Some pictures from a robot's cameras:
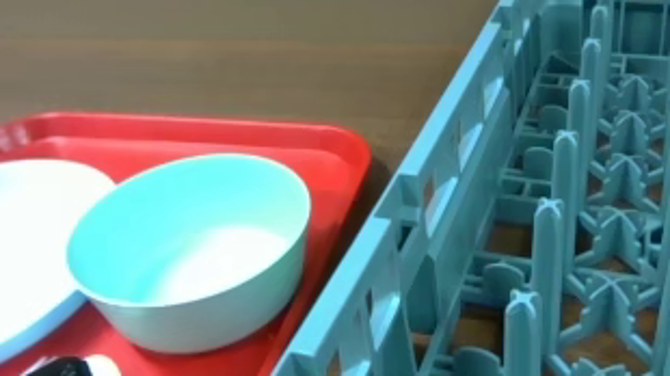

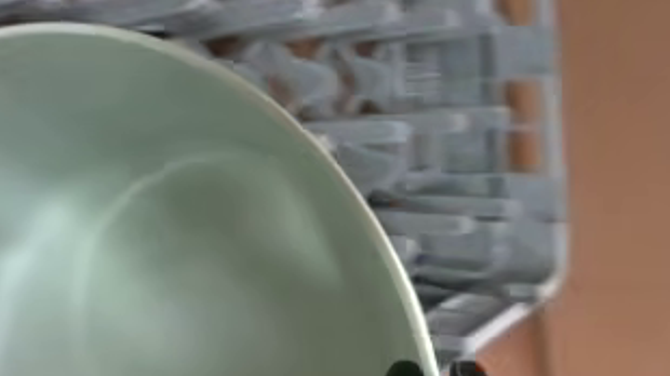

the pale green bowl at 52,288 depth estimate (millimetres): 153
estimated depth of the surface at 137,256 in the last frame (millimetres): 152
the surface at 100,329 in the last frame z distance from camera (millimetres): 154
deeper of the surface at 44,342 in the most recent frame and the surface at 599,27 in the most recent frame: surface at 599,27 in the most recent frame
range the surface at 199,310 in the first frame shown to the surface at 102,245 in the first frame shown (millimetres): 89
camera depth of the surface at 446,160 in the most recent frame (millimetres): 466
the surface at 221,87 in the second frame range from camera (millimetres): 113
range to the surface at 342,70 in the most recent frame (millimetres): 392
